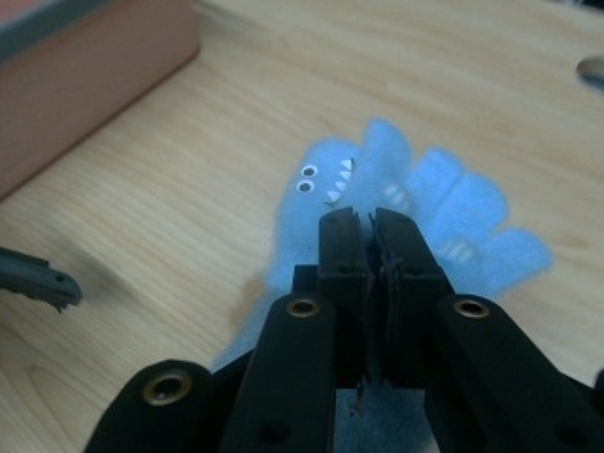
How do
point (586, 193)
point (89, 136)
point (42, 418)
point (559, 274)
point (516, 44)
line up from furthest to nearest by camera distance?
point (516, 44)
point (89, 136)
point (586, 193)
point (559, 274)
point (42, 418)

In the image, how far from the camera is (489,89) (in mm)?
303

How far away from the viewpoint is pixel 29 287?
7.04 inches

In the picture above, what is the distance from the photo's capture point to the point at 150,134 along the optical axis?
0.292 m

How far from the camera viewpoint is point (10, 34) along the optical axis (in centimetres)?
21.7

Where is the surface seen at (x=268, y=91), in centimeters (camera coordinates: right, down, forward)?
(-2.5, -10.2, 31.1)

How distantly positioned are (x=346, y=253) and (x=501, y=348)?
0.118 ft

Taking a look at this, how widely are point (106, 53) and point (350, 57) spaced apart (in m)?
0.178

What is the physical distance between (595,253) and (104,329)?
0.272 metres

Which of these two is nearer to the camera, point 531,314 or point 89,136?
point 531,314

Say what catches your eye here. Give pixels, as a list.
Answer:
- light blue glove [423, 202]

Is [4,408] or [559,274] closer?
[4,408]

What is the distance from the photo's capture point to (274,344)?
64 mm

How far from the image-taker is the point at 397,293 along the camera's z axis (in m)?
0.078

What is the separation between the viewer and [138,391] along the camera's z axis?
2.25 inches

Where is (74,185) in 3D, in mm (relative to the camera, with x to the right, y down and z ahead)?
(-146, -26, 271)

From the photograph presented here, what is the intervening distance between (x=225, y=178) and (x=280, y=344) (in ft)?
0.705

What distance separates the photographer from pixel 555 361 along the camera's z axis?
195 millimetres
